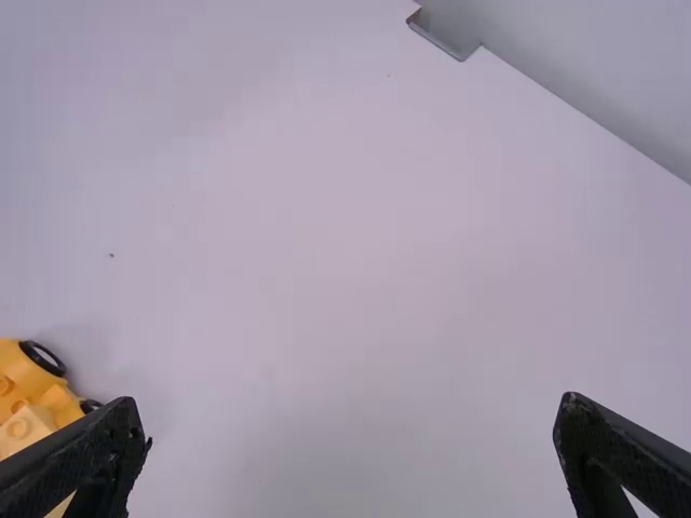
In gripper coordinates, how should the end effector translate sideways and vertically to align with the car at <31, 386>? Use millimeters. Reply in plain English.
The in-plane displacement from the gripper axis to the car at <31, 386> amounts to 163 mm to the left and 78 mm down.

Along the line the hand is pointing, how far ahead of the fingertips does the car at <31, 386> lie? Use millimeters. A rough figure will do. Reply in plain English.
To be level with the car at <31, 386>, the gripper must still advance 95 mm.

